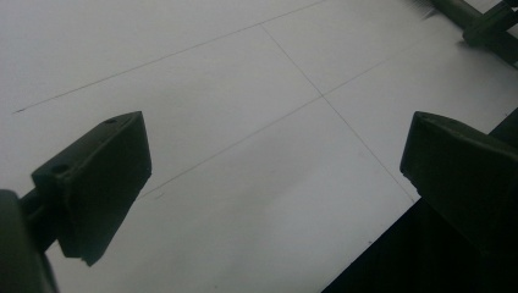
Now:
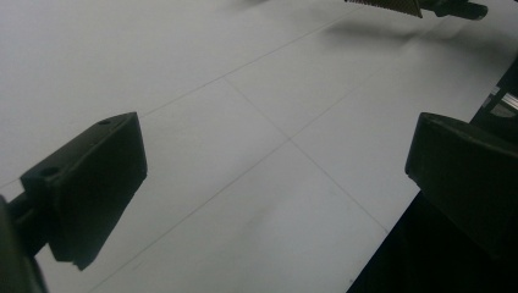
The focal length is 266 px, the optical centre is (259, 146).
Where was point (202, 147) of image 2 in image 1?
[232, 91]
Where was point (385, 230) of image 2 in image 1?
[411, 199]
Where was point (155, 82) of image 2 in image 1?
[190, 21]
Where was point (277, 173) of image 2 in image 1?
[306, 128]
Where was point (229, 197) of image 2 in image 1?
[255, 144]
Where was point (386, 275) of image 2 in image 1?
[407, 242]
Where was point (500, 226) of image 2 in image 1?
on the gripper
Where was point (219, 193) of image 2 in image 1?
[245, 139]
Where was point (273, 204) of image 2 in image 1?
[298, 157]
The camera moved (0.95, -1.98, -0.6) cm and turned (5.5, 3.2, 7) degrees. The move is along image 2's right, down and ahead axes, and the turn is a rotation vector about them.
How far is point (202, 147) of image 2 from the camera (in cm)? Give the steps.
In image 1: (232, 91)
Lens distortion: small
Without the rotation = (232, 91) rotated by (-5.5, -3.2, -7) degrees = (212, 121)
Disparity in y = 121 - 147 = -26 px
Pixels from centre = 121 - 146 = -25 px
Depth = (focal length * move down - pixels from centre * move ahead) / disparity = (266 * (-1.98) - (-25) * (-0.6)) / (-26) = (-526.68 - 15) / (-26) = -541.68 / (-26) = 20.8 cm
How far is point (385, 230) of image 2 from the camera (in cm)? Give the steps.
In image 1: (411, 199)
Lens distortion: small
Without the rotation = (411, 199) rotated by (-5.5, -3.2, -7) degrees = (401, 206)
Disparity in y = 206 - 230 = -24 px
Pixels from centre = 206 - 146 = 60 px
Depth = (focal length * move down - pixels from centre * move ahead) / disparity = (266 * (-1.98) - 60 * (-0.6)) / (-24) = (-526.68 - (-36)) / (-24) = -490.68 / (-24) = 20.4 cm
